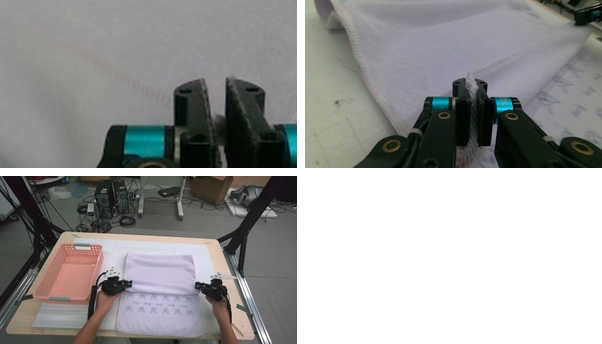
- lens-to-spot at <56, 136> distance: 158 mm
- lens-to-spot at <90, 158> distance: 143 mm
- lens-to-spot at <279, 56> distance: 153 mm
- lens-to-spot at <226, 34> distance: 169 mm
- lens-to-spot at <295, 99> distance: 138 mm
